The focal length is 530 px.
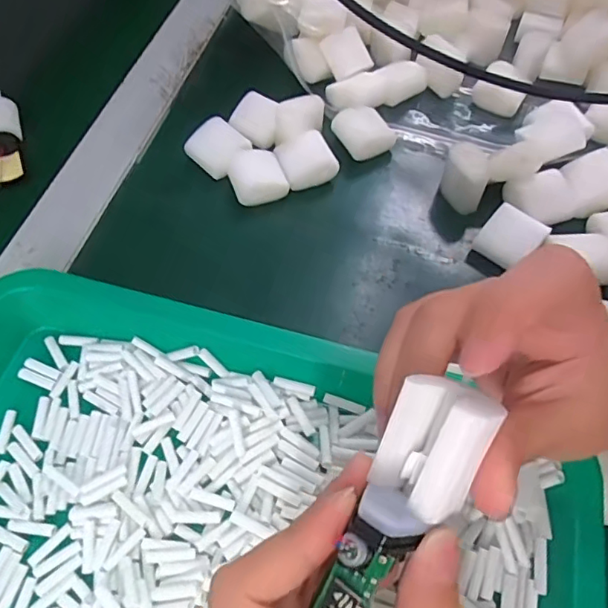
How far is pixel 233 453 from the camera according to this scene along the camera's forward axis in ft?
0.876

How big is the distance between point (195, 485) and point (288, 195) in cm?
20.1

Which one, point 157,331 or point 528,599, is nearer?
point 528,599

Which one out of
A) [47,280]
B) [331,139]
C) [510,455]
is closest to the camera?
[510,455]

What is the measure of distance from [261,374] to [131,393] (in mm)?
70

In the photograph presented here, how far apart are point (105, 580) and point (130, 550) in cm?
1.5

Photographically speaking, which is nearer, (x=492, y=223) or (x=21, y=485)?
(x=21, y=485)

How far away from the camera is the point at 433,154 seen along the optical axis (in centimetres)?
39.5

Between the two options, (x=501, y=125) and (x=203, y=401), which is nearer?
(x=203, y=401)

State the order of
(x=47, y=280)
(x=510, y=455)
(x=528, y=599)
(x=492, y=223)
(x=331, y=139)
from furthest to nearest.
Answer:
(x=331, y=139) > (x=492, y=223) > (x=47, y=280) > (x=528, y=599) > (x=510, y=455)

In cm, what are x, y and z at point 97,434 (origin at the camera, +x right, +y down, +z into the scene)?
(-10.7, 6.8, 27.5)

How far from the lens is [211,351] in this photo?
0.949ft

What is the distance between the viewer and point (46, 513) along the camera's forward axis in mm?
257

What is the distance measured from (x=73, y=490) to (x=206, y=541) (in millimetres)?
70

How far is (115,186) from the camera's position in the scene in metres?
0.370

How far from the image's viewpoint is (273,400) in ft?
0.915

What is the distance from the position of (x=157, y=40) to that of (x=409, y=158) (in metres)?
0.239

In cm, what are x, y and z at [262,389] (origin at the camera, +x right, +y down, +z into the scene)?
(-2.2, 4.5, 28.2)

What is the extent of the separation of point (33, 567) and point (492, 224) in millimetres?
314

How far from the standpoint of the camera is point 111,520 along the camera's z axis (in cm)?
25.4

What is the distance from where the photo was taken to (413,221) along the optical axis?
36.0 centimetres

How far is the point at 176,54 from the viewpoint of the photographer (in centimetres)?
44.3

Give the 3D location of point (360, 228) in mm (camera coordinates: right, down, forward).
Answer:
(38, -50, 356)
